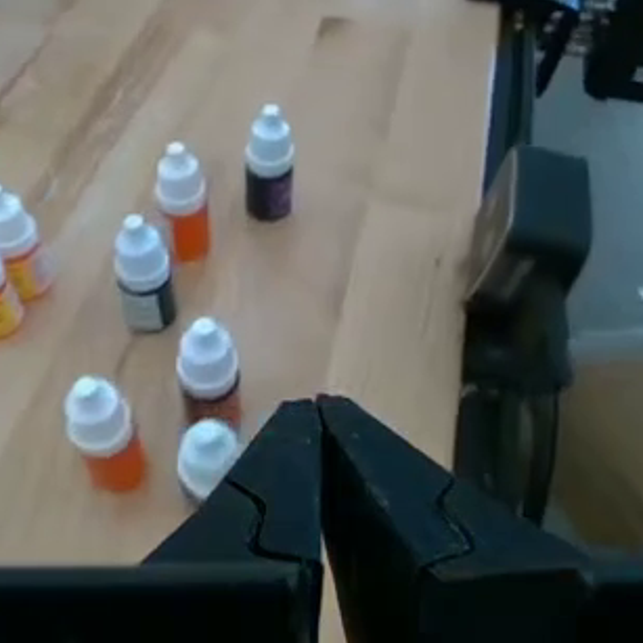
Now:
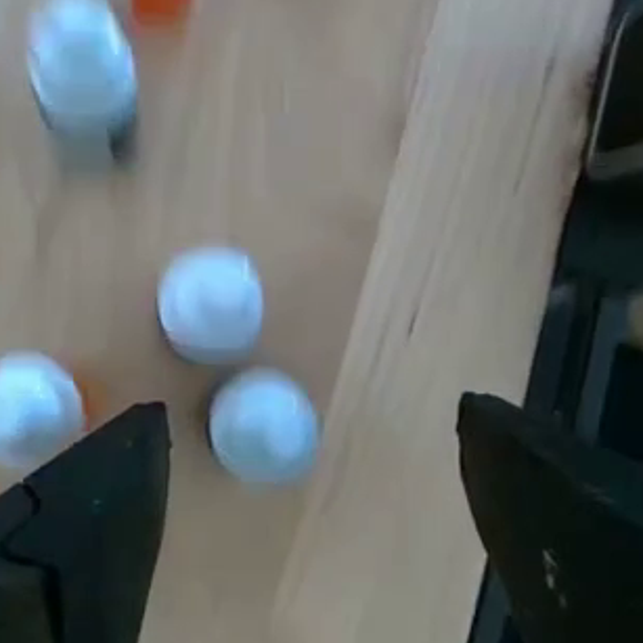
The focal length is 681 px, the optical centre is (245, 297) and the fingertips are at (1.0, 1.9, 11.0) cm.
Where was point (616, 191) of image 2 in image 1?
[485, 310]
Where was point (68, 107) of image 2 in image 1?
[133, 275]
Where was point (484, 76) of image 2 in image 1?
[394, 267]
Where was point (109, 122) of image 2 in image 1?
[154, 285]
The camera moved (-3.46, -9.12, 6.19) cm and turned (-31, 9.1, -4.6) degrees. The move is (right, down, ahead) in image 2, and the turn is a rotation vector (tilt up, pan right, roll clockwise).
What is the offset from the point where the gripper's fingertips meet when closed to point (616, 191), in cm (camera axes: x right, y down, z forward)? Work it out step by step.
Same point in image 1: (485, 310)
Lens distortion: small
Corrected for the turn = (485, 310) rotated by (31, -9.1, 4.6) degrees = (405, -68)
Disparity in y = -68 - 191 = -259 px
Pixels from centre = -68 - 297 = -365 px
Depth = (focal length * move down - pixels from centre * move ahead) / disparity = (681 * (-9.12) - (-365) * 6.19) / (-259) = (-6210.72 - (-2259.35)) / (-259) = -3951.37 / (-259) = 15.3 cm
Right of the camera = (x - centre x) * depth / focal length = (616 - 245) * 15.3 / 681 = 8.3 cm
Down from the camera = (y - centre y) * depth / focal length = (191 - 297) * 15.3 / 681 = -2.4 cm
From the fingertips = (right, down, depth) - fingertips = (8.3, -2.4, 15.3) - (1.0, 1.9, 11.0) = (7.3, -4.3, 4.3) cm
If I closed now, would that point be between the fingertips? no
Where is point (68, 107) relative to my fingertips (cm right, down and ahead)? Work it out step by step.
Same point in image 1: (133, 275)
Lens distortion: small
Corrected for the turn = (133, 275) rotated by (31, -9.1, 4.6) degrees = (1, -172)
Disparity in y = -172 - 107 = -279 px
Pixels from centre = -172 - 297 = -469 px
Depth = (focal length * move down - pixels from centre * move ahead) / disparity = (681 * (-9.12) - (-469) * 6.19) / (-279) = (-6210.72 - (-2903.11)) / (-279) = -3307.61 / (-279) = 11.9 cm
Right of the camera = (x - centre x) * depth / focal length = (68 - 245) * 11.9 / 681 = -3.1 cm
Down from the camera = (y - centre y) * depth / focal length = (107 - 297) * 11.9 / 681 = -3.3 cm
From the fingertips = (right, down, depth) - fingertips = (-3.1, -3.3, 11.9) - (1.0, 1.9, 11.0) = (-4.1, -5.2, 0.9) cm
If I closed now, would that point be between the fingertips? no
